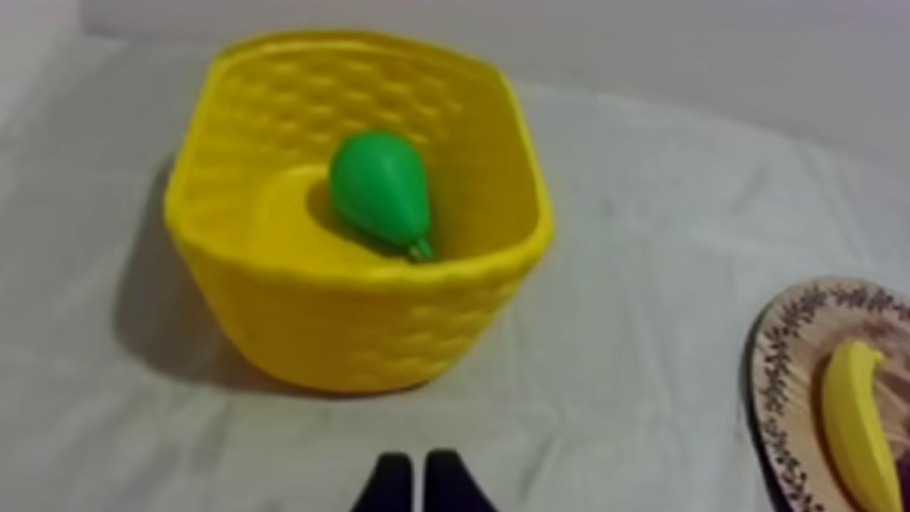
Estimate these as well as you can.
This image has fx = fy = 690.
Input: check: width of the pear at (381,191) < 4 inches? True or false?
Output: true
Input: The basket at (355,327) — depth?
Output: roughly 31.7 centimetres
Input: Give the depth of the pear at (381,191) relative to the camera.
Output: roughly 43.4 centimetres
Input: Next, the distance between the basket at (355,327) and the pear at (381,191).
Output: roughly 14.8 centimetres
